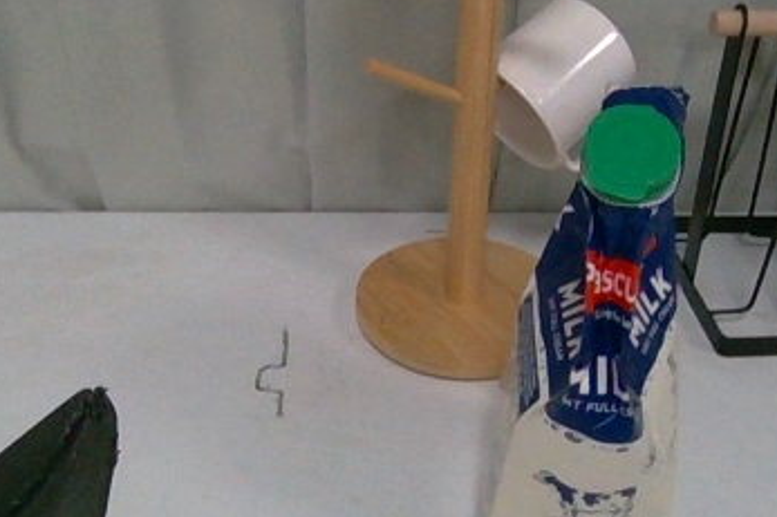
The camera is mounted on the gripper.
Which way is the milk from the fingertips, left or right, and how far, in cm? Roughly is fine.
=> 6 centimetres right
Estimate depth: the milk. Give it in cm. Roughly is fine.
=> 29 centimetres
